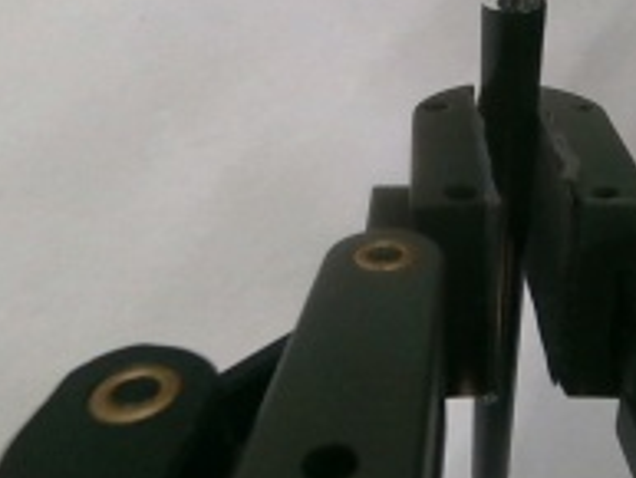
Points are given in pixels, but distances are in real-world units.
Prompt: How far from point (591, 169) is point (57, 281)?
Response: ~14.6 centimeters

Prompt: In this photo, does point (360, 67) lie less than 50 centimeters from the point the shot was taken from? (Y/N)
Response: Y

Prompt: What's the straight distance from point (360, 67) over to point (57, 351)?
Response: Estimated: 11.9 centimeters.

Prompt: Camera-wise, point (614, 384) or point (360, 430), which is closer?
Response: That's point (360, 430).

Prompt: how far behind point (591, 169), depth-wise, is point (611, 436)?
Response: My estimate is 8.5 centimeters.

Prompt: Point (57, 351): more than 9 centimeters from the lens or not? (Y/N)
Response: Y

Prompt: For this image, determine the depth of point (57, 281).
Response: Approximately 19.4 centimeters.

